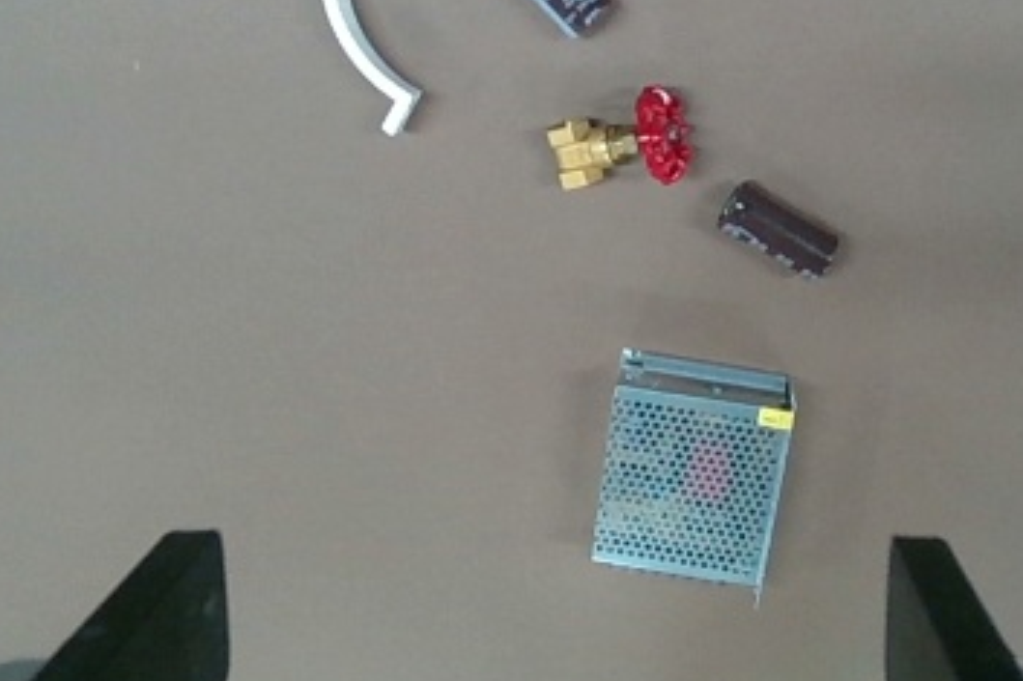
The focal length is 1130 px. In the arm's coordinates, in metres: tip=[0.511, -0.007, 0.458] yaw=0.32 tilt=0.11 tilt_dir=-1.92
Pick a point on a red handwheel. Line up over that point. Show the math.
Red handwheel: pixel (665, 131)
Spot straight below the gripper: (664, 150)
Error right in the image ~ 0.001 m
Error up in the image ~ 0.009 m
Image right, in the arm's axes = (cos(yaw), sin(yaw)) = (cos(0.32), sin(0.32)) = (0.949, 0.315)
Image up, in the arm's axes = (-sin(yaw), cos(yaw)) = (-0.315, 0.949)
Move = error right * image right + error up * image up = 0.001 * (0.949, 0.315) + 0.009 * (-0.315, 0.949) = (-0.002, 0.009) m
Target = tip + move = (0.511, -0.007) + (-0.002, 0.009) = (0.509, 0.002) m
Length of the move = sqrt((-0.002)**2 + 0.009**2) = 0.009 m
Lined up before moving (within 0.02 m)? 0.009 < 0.02, so yes
